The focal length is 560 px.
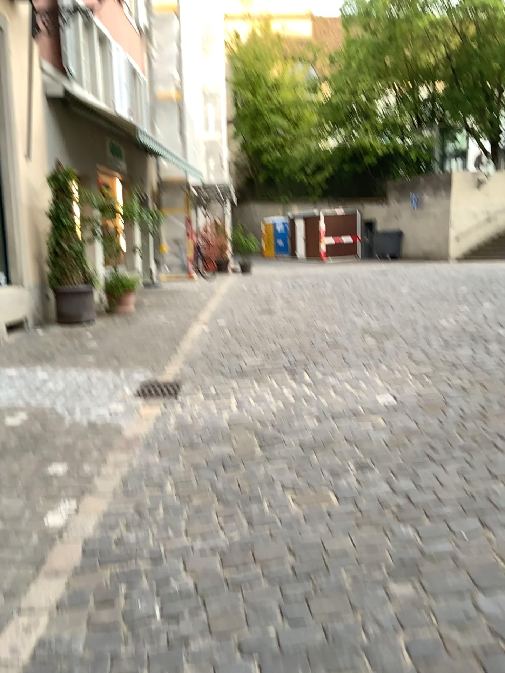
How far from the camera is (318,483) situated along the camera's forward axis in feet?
9.97

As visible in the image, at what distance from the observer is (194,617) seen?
2.09 meters

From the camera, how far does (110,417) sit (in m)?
4.18

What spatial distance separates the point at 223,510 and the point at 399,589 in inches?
38.9

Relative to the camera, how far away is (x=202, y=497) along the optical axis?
2992 mm

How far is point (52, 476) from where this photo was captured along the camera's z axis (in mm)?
3270

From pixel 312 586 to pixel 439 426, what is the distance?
1.80 meters

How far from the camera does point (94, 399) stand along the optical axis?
4.52 metres

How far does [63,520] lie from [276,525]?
1069mm

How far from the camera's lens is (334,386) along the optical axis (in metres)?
4.73

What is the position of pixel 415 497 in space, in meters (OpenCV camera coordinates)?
(0.81, 0.81, 2.81)

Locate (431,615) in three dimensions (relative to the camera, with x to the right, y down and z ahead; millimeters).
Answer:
(641, 1012, 2020)

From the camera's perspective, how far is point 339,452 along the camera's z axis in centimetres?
342

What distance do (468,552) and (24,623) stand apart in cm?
179

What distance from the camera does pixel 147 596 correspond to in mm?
2236

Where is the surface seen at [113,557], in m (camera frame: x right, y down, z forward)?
(-0.63, 1.00, 2.51)

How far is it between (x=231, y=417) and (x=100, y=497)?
1.32 m
